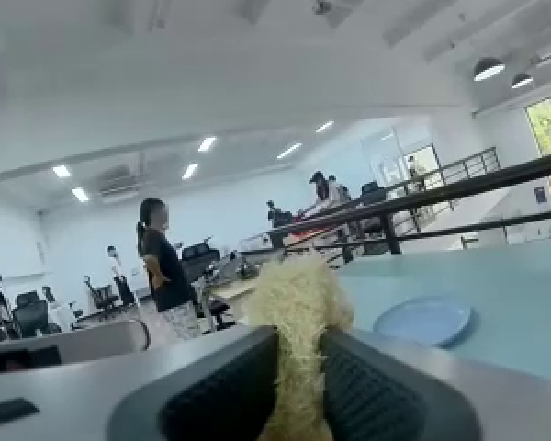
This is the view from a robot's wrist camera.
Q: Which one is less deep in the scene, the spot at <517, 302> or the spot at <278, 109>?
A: the spot at <517, 302>
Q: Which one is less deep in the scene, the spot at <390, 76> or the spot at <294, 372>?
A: the spot at <294, 372>
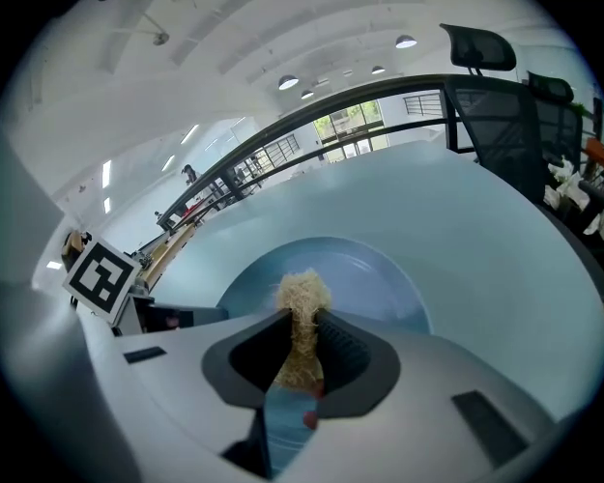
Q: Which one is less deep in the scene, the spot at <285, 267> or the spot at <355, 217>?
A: the spot at <285, 267>
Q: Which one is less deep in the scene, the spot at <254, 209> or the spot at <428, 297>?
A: the spot at <428, 297>
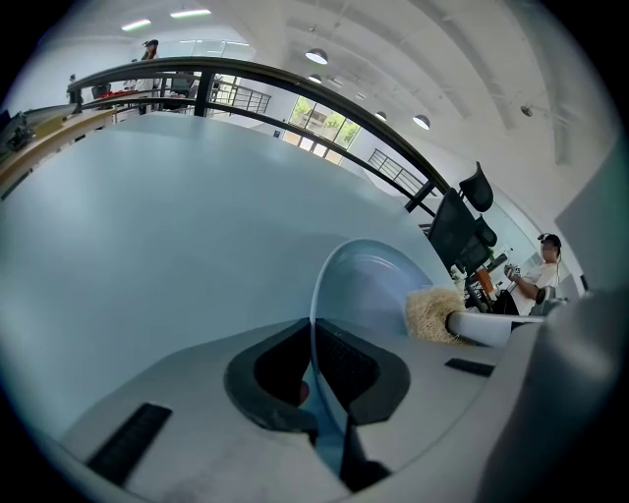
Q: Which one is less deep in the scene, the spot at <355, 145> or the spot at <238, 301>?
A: the spot at <238, 301>
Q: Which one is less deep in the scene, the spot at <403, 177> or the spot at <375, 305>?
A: the spot at <375, 305>
